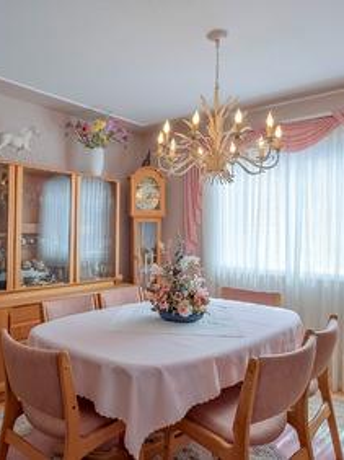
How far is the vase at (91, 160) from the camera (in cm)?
359.0
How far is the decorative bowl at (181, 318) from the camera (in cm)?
210.2
